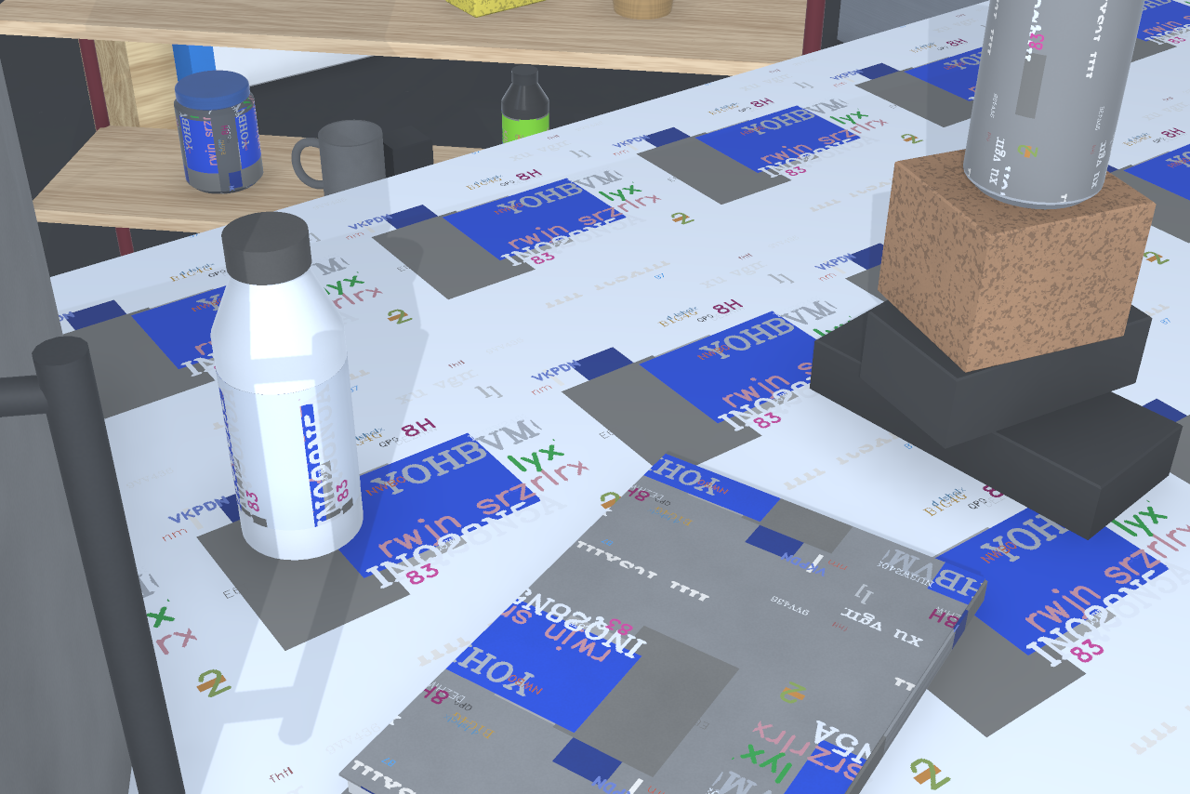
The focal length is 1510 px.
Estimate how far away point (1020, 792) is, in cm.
49.4
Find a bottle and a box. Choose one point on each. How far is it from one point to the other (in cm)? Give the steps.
Bottle: pixel (285, 392), depth ≈ 54.1 cm
Box: pixel (1009, 264), depth ≈ 56.2 cm
Gap across the image ≈ 26.9 cm
Depth gap = 56.2 − 54.1 = 2.1 cm
Straight-line distance = √(gap across the image² + depth gap²) = √(26.9² + 2.1²) = 27.0 cm
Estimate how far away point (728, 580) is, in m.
0.561
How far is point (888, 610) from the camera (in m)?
0.549
